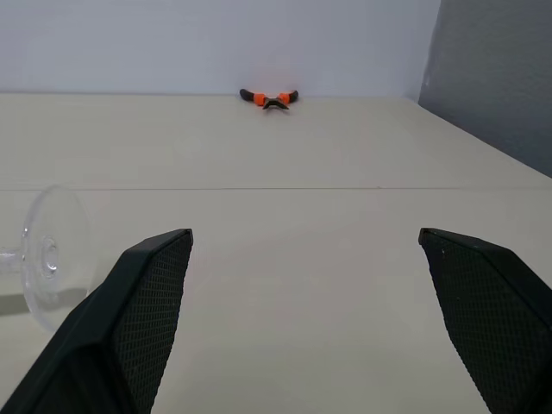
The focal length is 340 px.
**Question:** Estimate the camera's range to the surface at <467, 339>. No need to be exact.
**Answer:** about 79 millimetres

**Question:** Please tell me the depth of the surface at <480, 144> as seen from the camera. No need to be exact.
**Answer:** about 507 millimetres

**Question:** what depth is the surface at <478, 260> at
No need to be exact.
**Answer:** about 75 millimetres

**Question:** How far from the surface at <480, 144> is the surface at <324, 185>? No need to be exact.
**Answer:** about 304 millimetres

**Question:** The surface at <430, 65> vs the surface at <324, 185>, which is nearer the lens?
**Answer:** the surface at <324, 185>

**Question:** Does the gap between the lens and the surface at <286, 98> exceed 270 millimetres? Return a boolean.
**Answer:** true

**Question:** What's the range from the camera to the surface at <164, 339>? No need to be exact.
**Answer:** about 78 millimetres

